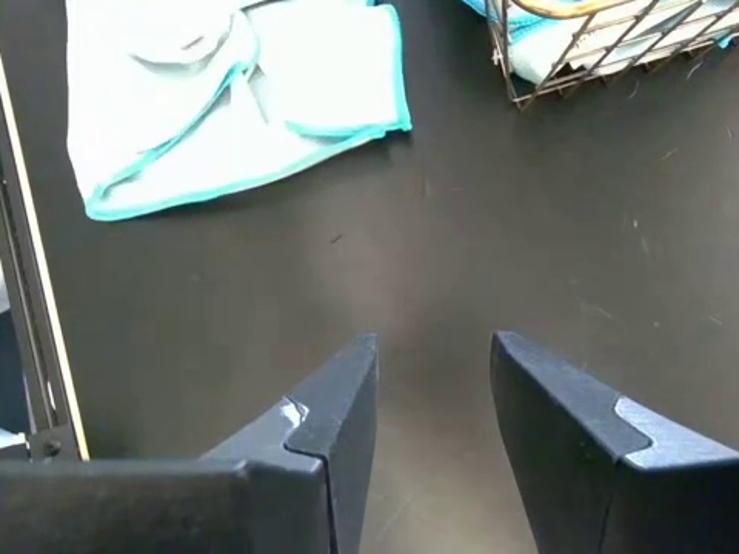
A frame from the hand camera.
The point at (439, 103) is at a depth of 28 centimetres.
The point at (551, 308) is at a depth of 26 centimetres.
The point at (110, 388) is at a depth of 29 centimetres.
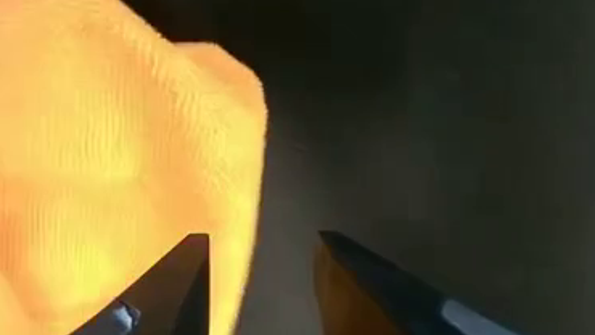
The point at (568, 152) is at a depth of 21 centimetres.
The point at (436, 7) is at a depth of 19 centimetres.
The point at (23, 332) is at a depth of 16 centimetres.
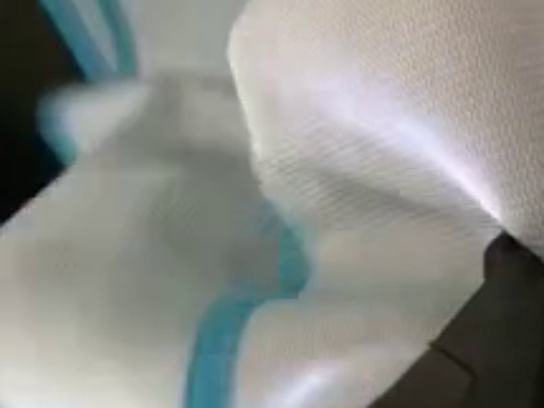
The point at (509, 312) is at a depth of 8 centimetres.
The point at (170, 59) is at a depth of 23 centimetres.
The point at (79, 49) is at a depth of 24 centimetres.
